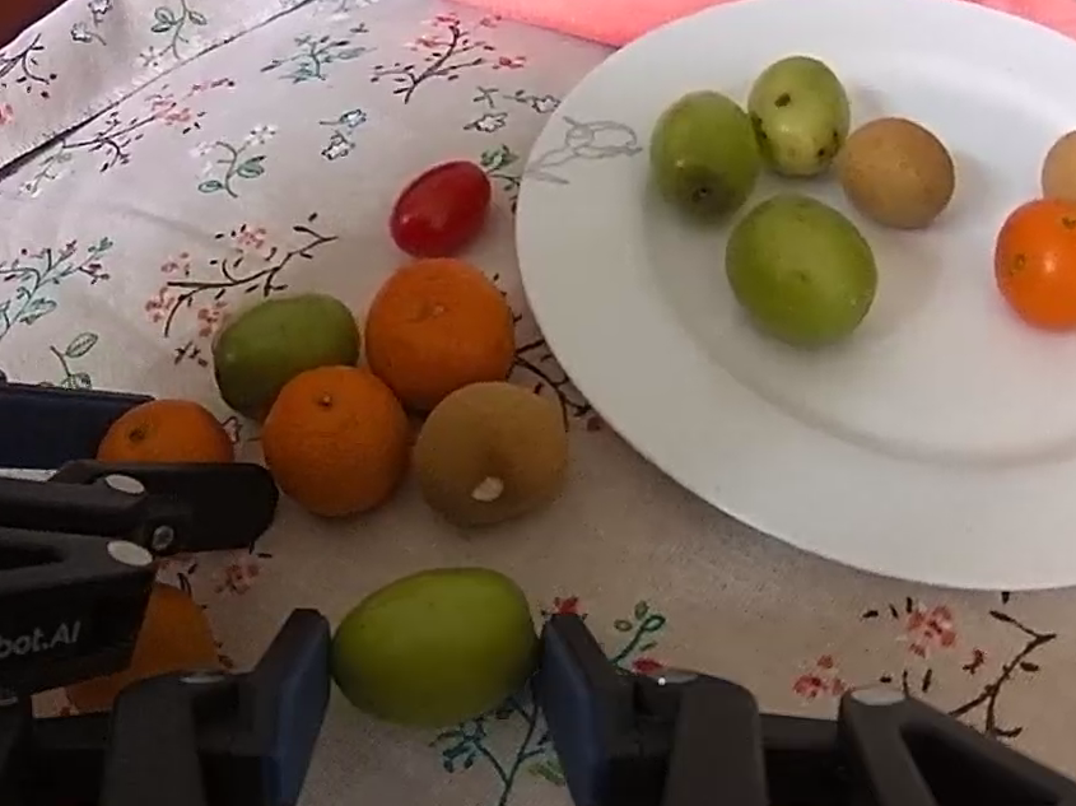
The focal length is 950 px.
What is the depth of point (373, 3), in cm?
35.2
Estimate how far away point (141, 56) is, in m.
0.355
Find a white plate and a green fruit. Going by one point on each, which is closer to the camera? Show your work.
White plate: at (1018, 498), depth ≈ 15.6 cm
Green fruit: at (432, 660), depth ≈ 13.3 cm
Depths: 13.3 < 15.6
Answer: green fruit
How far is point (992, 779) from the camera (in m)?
0.069
